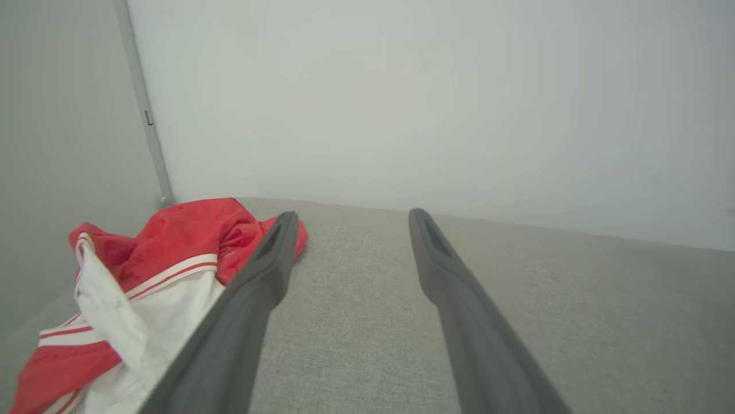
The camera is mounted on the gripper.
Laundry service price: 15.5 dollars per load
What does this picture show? A crumpled red and white garment lies on a grey surface by a pale wall, with two dark gripper fingers reaching into view.
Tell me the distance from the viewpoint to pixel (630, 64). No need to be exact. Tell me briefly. Pixel (630, 64) appears at a camera distance of 52cm.
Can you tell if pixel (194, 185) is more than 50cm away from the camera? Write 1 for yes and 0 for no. 1
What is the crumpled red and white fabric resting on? The grey surface
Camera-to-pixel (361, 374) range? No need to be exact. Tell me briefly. The range from the camera to pixel (361, 374) is 22cm.
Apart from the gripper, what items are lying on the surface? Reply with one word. Clothing
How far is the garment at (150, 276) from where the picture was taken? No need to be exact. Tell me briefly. In this image, the depth of the garment at (150, 276) is roughly 25cm.
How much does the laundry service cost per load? 15.5 dollars
